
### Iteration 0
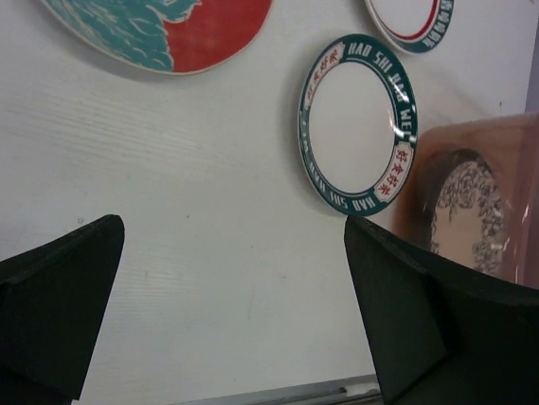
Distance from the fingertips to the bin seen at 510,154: 0.371 m.

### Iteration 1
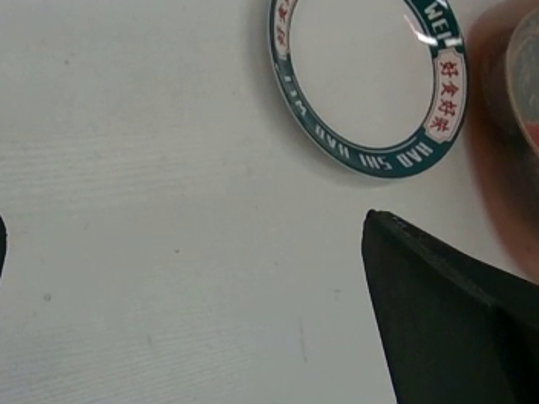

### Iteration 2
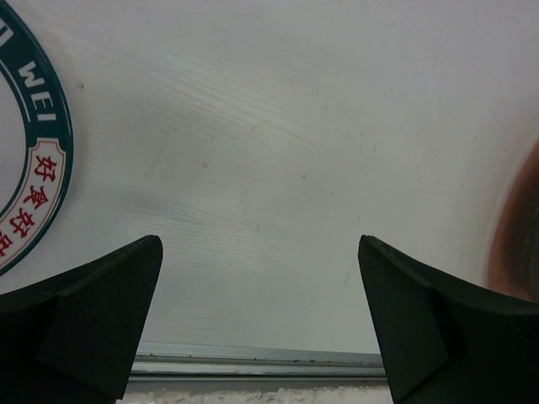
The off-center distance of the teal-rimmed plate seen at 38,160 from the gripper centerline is 0.132 m left.
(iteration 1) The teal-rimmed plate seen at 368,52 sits 0.368 m from the gripper's fingertips.
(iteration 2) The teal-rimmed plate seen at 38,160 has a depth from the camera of 0.192 m.
